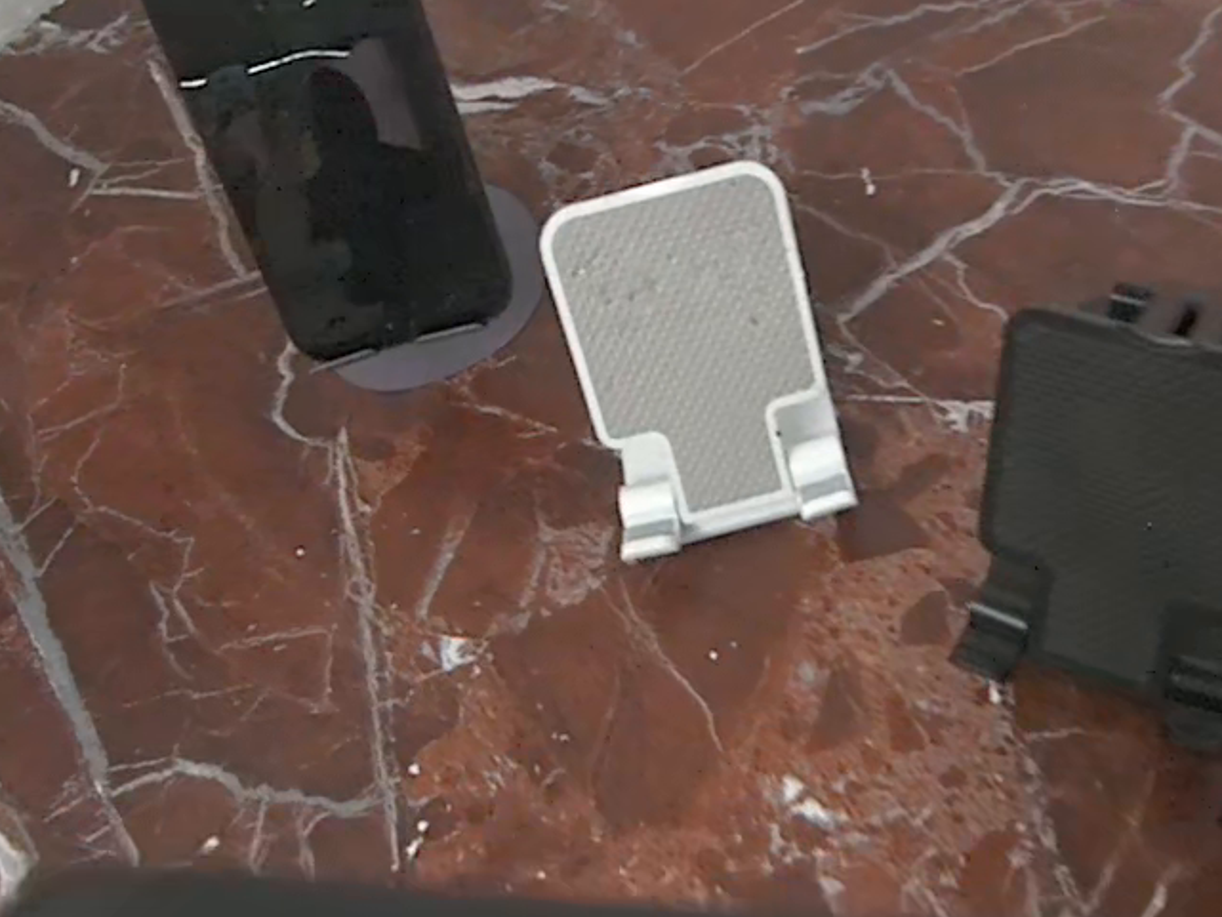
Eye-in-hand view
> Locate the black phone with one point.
(328, 105)
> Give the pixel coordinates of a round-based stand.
(422, 357)
